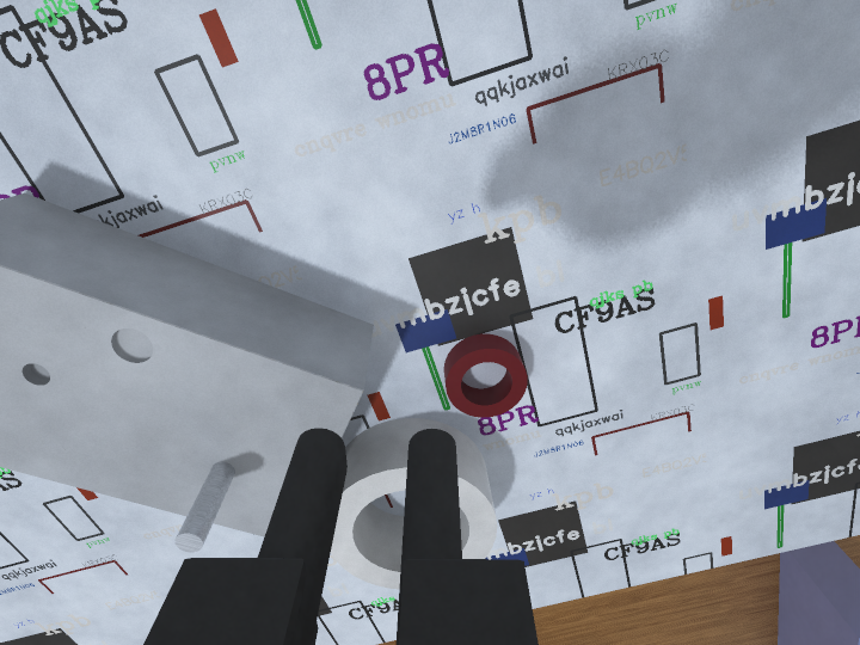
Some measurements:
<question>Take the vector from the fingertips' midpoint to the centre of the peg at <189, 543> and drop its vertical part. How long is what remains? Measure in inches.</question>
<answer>5 in</answer>
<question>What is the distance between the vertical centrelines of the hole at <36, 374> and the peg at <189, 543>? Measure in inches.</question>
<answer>4 in</answer>
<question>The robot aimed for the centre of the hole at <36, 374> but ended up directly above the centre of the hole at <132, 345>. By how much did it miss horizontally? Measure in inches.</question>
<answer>2 in</answer>
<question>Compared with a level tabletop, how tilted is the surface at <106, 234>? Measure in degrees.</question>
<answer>90 degrees</answer>
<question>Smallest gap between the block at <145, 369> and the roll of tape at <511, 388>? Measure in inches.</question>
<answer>2 in</answer>
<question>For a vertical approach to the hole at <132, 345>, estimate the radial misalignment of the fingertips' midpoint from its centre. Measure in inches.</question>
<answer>5 in</answer>
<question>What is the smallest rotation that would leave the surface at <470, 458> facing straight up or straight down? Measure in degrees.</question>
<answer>90 degrees</answer>
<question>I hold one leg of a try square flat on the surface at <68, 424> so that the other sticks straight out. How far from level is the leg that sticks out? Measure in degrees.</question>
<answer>90 degrees</answer>
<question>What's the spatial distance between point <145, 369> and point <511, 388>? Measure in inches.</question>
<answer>8 in</answer>
